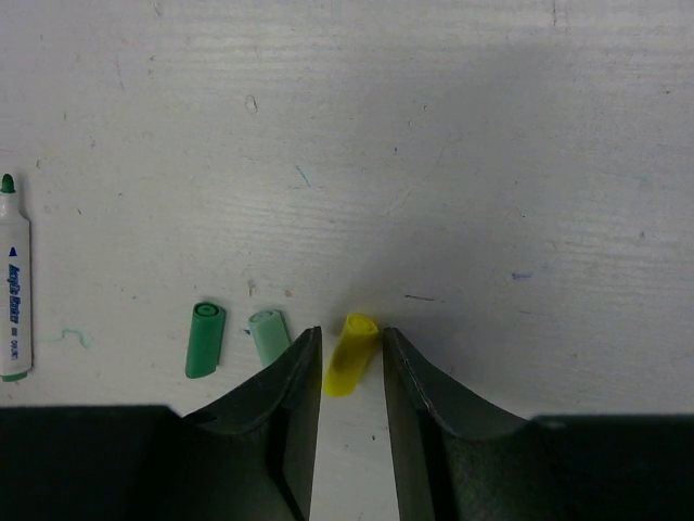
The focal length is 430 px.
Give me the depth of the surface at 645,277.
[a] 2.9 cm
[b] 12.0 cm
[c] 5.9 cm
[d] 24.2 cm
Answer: b
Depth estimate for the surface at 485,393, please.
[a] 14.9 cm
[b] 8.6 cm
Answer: a
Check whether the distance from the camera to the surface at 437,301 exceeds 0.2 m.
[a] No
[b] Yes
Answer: a
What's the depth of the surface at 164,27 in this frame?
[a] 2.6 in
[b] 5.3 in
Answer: b
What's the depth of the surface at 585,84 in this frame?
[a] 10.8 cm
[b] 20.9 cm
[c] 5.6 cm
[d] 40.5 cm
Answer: a
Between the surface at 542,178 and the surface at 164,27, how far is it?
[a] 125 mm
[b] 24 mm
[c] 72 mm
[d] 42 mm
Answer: a
